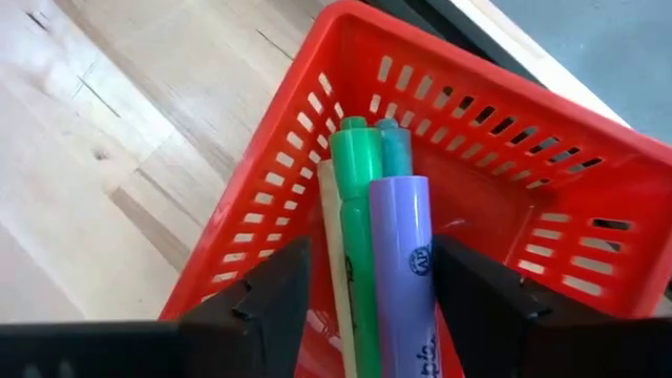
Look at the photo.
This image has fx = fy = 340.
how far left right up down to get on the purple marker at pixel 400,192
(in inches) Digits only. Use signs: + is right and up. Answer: (0.3, 0.8)
